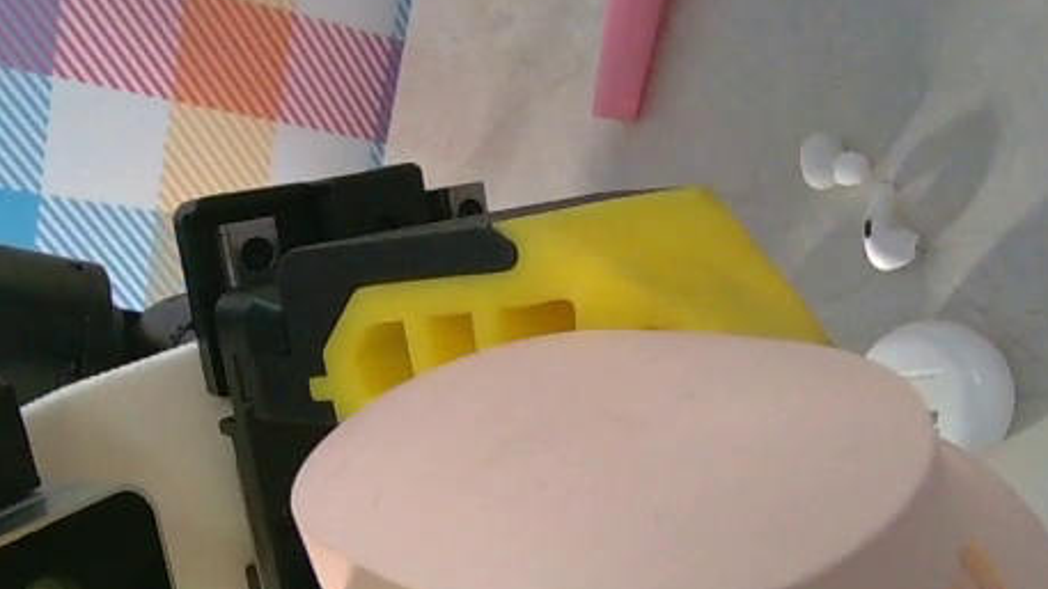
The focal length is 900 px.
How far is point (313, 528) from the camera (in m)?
0.077
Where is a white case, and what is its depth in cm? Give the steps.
Pixel: (948, 379)
Endpoints: (907, 324), (1006, 432)
Apparent size = sqrt((1006 - 907)**2 + (432 - 324)**2) = 147 px
Real size ~ 4.4 cm
Depth = focal length * real size / apparent size = 900 * 4.4 / 147 = 26.9 cm
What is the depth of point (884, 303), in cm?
32.1
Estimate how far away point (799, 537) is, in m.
0.054
